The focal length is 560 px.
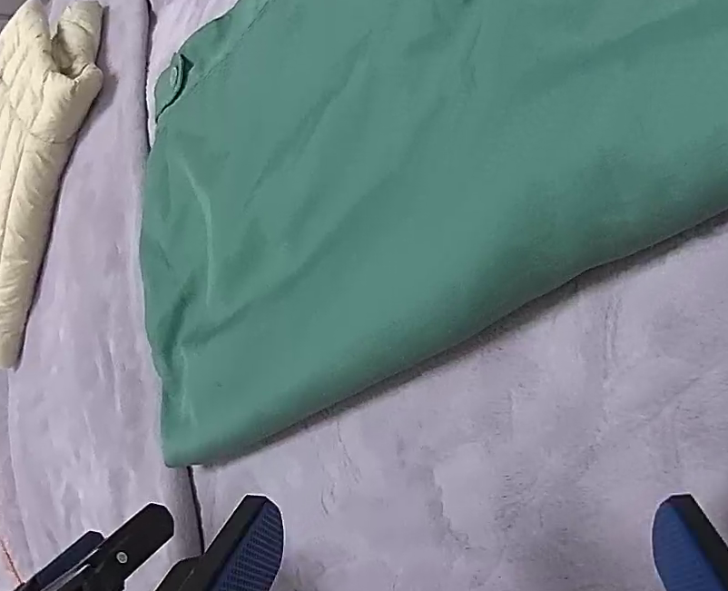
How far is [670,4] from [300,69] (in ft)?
0.560

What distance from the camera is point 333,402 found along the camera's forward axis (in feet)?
0.717

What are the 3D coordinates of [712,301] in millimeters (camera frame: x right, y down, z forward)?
(91, 0, 127)

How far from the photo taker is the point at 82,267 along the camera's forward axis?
44.9 cm

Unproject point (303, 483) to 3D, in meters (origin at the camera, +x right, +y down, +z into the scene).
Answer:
(-0.028, 0.081, 0.236)

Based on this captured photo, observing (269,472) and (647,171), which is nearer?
(647,171)

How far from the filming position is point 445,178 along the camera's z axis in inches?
7.12

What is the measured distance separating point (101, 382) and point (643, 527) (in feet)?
1.347

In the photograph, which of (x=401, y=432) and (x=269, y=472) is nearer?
(x=401, y=432)

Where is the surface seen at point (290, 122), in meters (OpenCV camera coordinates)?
(-0.037, -0.082, 0.255)

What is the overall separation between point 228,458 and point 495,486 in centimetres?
16.7

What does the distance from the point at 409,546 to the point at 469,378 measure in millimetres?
67

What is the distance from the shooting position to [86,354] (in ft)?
1.435

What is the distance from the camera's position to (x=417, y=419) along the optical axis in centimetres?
19.4

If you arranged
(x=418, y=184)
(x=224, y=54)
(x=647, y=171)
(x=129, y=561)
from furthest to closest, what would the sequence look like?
1. (x=224, y=54)
2. (x=129, y=561)
3. (x=418, y=184)
4. (x=647, y=171)

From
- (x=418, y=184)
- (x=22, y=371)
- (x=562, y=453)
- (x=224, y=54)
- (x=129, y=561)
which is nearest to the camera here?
(x=562, y=453)

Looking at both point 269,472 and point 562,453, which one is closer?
point 562,453

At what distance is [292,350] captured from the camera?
0.230 metres

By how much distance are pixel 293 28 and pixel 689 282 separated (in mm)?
223

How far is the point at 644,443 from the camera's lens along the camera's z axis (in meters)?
0.134

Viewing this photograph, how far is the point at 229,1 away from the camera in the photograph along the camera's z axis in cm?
34.0

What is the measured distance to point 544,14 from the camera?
0.539 feet

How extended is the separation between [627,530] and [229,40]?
0.326 m
